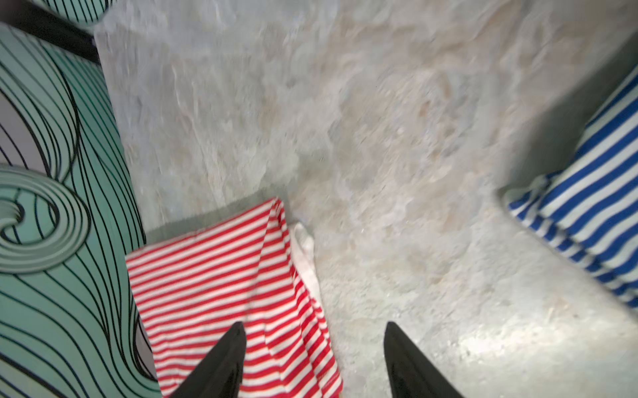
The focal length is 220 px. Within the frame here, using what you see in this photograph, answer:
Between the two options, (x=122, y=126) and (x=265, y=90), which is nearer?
(x=265, y=90)

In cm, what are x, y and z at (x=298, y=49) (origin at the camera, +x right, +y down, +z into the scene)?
(-1.6, -13.8, 21.3)

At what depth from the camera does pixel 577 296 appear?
146 mm

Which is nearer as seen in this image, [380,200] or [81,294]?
[380,200]

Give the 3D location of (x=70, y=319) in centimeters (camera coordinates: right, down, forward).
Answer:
(-26.9, 11.9, 24.5)

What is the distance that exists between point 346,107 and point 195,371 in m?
0.193

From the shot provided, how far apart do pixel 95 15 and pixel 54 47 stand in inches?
2.92

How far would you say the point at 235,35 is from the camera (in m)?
0.238

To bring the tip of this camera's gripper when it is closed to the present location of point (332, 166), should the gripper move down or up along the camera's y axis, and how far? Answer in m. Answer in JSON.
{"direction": "up", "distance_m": 0.082}

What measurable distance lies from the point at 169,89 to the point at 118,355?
1.011 ft

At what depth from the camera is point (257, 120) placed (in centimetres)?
23.0

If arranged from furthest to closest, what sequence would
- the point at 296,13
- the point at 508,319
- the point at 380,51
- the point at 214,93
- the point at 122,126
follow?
the point at 122,126 > the point at 214,93 > the point at 296,13 > the point at 380,51 > the point at 508,319

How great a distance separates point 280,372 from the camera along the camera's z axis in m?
0.177

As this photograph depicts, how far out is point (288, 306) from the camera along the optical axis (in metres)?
0.187

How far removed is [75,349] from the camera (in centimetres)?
24.1

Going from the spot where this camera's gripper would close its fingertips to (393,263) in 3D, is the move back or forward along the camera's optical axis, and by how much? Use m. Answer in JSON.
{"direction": "forward", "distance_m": 0.091}

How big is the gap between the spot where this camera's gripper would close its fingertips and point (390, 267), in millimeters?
112

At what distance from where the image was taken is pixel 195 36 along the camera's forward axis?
0.258 metres

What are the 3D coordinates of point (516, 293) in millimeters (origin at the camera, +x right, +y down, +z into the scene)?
(142, 59, 157)

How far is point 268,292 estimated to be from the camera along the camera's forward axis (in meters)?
0.185

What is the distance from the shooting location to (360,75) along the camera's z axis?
0.193m

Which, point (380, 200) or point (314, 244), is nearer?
point (380, 200)

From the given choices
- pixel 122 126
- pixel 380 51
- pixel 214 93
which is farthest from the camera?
pixel 122 126

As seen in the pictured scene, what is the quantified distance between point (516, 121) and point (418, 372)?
174 millimetres

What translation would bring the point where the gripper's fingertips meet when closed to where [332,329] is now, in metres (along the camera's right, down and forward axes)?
(0.017, 0.057, 0.111)

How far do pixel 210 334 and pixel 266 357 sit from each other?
7.3 centimetres

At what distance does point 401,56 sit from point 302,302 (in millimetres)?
210
